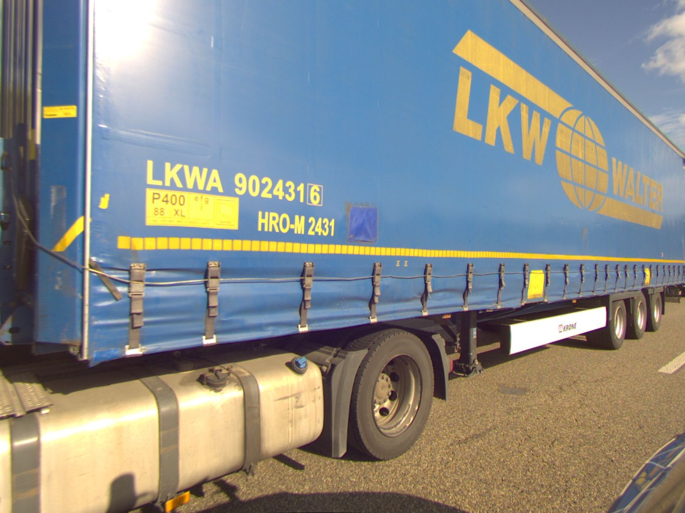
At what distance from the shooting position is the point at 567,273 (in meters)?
5.31

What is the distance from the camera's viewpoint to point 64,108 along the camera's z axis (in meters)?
1.72

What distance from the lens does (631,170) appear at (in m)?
7.36

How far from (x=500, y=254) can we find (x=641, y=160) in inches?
214

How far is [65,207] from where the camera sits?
1.74 metres

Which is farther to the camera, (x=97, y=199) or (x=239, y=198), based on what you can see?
(x=239, y=198)

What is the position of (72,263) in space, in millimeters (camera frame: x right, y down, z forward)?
(-1130, 26, 1716)

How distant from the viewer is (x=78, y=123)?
1738mm

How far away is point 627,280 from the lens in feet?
23.4

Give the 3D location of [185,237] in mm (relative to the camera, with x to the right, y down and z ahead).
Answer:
(-752, -85, 1981)

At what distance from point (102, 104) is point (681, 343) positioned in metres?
9.32

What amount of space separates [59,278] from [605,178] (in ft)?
21.9

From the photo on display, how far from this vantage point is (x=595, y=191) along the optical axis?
6.13 m

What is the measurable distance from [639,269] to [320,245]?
23.9ft

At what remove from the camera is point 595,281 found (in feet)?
19.8

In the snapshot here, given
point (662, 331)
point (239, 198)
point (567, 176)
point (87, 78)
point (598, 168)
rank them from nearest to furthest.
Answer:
point (87, 78), point (239, 198), point (567, 176), point (598, 168), point (662, 331)

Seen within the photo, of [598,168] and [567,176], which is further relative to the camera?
[598,168]

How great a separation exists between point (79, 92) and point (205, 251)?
872 mm

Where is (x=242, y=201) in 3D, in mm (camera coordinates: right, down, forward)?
(-555, -296, 2318)

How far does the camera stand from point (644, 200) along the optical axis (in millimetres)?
8074

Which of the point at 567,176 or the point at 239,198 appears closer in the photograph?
the point at 239,198

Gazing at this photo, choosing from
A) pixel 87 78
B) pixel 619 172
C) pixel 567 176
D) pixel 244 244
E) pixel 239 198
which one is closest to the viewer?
pixel 87 78

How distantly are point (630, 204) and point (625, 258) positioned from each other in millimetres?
877
